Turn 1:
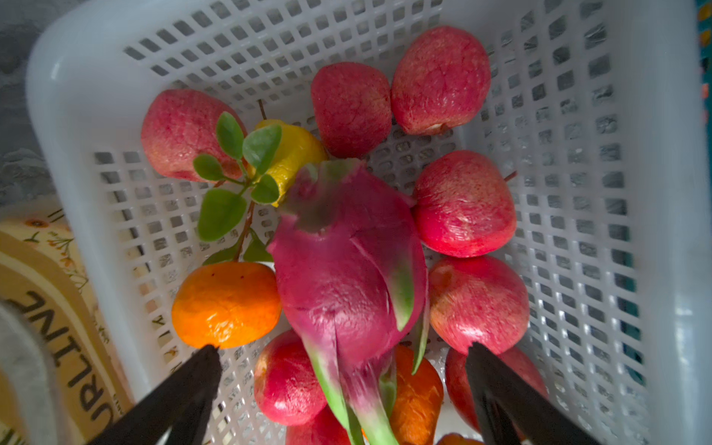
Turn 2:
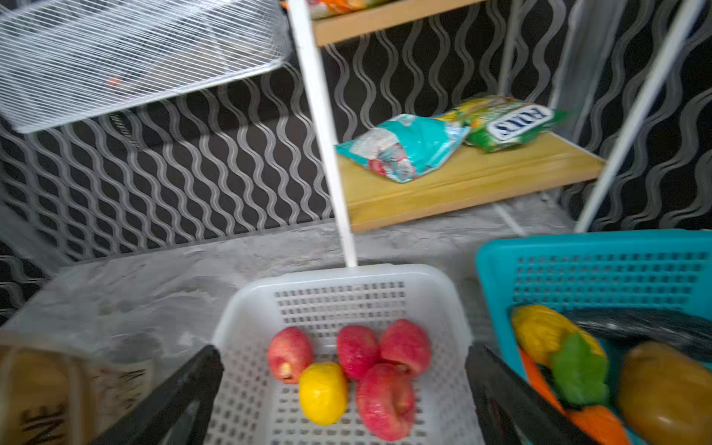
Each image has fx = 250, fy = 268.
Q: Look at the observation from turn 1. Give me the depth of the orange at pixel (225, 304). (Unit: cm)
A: 13.7 centimetres
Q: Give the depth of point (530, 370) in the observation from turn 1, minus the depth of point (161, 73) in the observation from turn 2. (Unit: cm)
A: -11.9 centimetres
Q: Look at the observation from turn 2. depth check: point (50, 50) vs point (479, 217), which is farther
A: point (479, 217)
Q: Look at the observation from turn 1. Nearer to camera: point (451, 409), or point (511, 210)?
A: point (511, 210)
